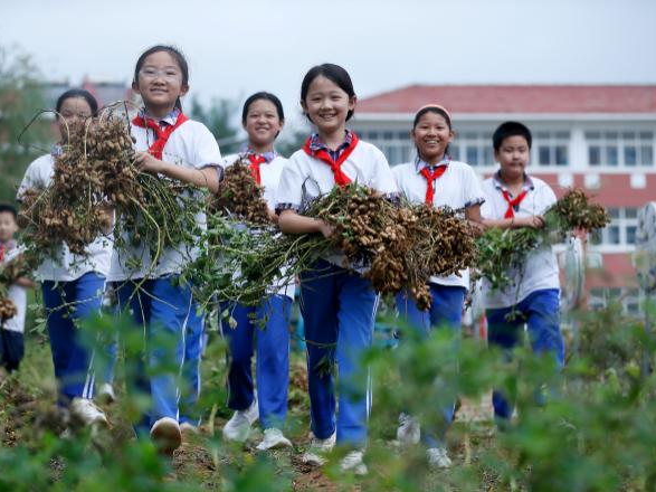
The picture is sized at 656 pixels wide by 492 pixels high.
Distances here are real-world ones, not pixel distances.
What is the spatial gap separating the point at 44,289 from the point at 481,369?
17.4ft

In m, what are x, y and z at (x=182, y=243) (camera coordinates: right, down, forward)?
(-0.83, -0.02, 6.76)

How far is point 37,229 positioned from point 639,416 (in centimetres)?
445

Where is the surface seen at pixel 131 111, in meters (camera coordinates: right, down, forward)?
(-1.18, -0.81, 7.13)

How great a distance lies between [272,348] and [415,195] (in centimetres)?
145

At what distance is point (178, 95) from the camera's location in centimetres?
715

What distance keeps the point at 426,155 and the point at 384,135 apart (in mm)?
45323

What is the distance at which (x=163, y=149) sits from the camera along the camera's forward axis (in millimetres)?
6950

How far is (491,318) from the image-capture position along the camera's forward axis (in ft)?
30.4

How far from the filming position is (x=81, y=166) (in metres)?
6.28

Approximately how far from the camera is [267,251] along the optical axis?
6787mm

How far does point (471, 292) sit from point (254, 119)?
2.12 meters

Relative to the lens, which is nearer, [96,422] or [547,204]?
[96,422]

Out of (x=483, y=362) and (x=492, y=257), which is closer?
(x=483, y=362)

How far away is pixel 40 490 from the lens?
349 centimetres

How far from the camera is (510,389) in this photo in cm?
344

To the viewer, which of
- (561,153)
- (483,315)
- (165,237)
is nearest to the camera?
(165,237)

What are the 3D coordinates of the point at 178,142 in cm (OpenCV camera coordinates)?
(-88, -61, 698)

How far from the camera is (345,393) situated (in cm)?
347

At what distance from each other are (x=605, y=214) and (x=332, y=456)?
5.80 meters

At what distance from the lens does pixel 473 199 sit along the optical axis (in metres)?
8.29

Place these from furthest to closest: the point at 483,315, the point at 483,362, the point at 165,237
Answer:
1. the point at 483,315
2. the point at 165,237
3. the point at 483,362
